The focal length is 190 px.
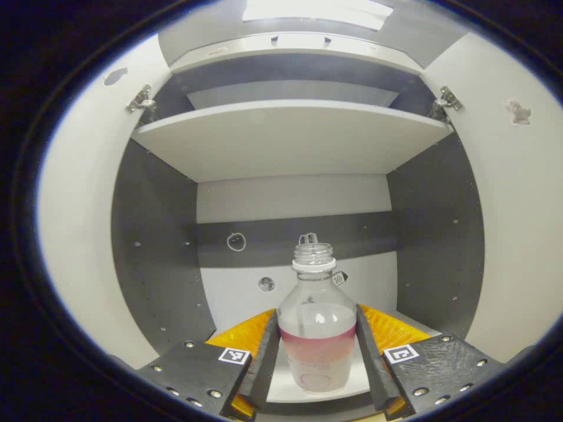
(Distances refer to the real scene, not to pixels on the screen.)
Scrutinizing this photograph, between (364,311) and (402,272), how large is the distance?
14.46 inches

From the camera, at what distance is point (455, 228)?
0.703 ft

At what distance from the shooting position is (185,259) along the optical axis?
355mm

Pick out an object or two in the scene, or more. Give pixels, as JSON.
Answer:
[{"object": "clear capless bottle", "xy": [316, 328]}]

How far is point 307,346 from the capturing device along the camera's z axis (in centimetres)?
10.1

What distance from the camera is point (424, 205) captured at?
0.996ft

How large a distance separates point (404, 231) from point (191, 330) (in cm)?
55.0

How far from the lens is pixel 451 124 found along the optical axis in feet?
0.593

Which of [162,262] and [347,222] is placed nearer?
[162,262]

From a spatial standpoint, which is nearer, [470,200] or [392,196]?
[470,200]

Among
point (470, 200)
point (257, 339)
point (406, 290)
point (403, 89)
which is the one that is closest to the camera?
point (257, 339)

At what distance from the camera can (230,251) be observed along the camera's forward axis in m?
0.417

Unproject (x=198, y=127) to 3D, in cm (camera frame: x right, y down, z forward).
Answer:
(-11.8, -12.7, 21.5)

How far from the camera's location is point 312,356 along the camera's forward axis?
0.100 meters

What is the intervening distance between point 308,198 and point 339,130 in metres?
0.221

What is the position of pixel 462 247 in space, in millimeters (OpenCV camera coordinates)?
(292, 67, 194)

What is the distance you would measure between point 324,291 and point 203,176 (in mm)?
391

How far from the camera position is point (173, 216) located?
33.0 centimetres
